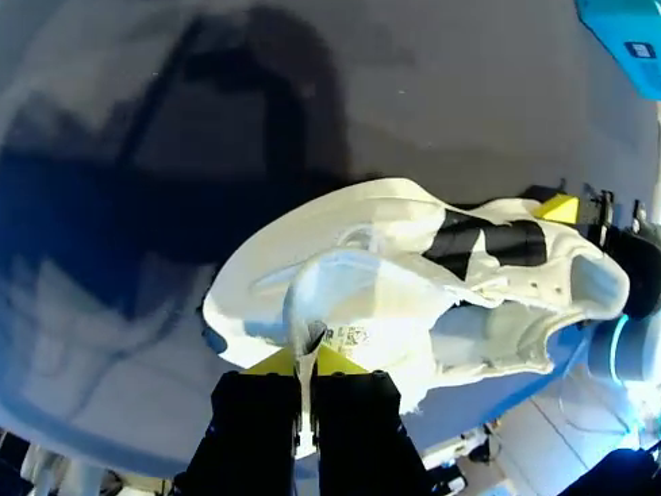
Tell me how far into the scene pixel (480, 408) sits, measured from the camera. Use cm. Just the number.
35.1

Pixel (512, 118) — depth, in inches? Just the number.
7.2

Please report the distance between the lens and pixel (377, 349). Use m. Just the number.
0.119

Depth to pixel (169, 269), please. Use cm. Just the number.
16.1

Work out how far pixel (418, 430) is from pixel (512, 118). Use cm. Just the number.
37.6

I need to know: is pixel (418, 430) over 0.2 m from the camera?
Yes

